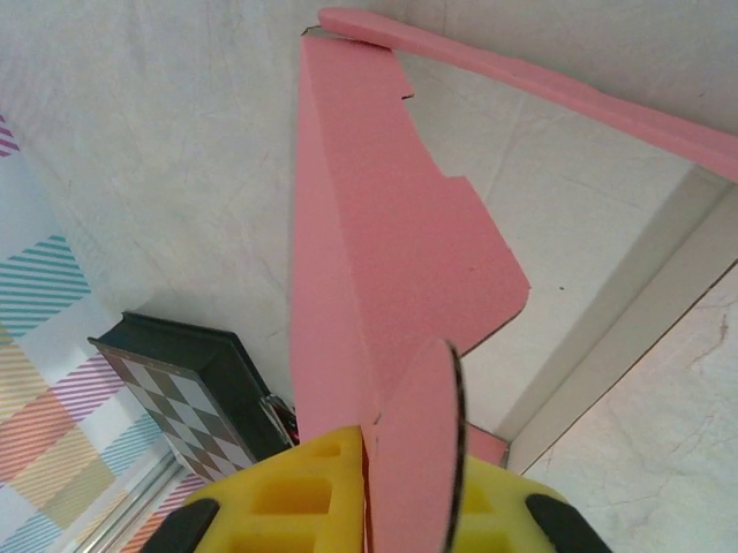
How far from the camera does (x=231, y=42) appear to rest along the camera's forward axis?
19.4 cm

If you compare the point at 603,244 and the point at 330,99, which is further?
the point at 603,244

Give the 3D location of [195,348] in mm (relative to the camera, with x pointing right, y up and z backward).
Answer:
(-135, -57, -364)

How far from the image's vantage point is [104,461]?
646 mm

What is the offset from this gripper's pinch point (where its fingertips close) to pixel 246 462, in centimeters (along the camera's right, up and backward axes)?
(-10.7, -13.1, -31.4)

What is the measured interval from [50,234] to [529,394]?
446 millimetres

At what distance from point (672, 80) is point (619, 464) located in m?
0.183

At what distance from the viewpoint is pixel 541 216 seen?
0.168 meters

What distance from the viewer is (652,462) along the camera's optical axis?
0.695ft

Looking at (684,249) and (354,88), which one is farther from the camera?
(684,249)

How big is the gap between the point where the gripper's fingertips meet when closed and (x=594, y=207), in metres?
0.117

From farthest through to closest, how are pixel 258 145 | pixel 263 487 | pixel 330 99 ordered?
pixel 258 145 > pixel 330 99 > pixel 263 487

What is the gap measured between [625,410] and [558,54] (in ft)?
0.509

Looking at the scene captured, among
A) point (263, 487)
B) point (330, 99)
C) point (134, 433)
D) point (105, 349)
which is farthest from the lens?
point (134, 433)

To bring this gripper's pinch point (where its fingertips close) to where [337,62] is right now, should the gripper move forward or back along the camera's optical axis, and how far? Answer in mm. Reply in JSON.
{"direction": "forward", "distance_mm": 45}

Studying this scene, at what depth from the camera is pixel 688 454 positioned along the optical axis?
0.650ft

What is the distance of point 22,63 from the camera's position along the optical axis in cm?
28.9

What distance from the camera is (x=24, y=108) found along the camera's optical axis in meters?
0.321

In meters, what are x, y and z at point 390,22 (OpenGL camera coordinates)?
(0.009, 0.086, -0.151)

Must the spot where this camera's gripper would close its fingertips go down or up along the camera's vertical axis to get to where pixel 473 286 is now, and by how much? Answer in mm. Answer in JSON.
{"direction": "up", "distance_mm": 34}

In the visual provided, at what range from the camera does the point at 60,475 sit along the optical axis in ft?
1.908

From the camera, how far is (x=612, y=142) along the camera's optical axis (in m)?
0.142

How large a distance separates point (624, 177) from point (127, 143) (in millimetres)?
273

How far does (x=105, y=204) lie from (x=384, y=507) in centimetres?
35.6

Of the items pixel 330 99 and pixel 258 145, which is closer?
pixel 330 99

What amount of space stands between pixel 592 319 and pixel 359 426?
13.6 centimetres

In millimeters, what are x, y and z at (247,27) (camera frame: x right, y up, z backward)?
(-48, 104, -186)
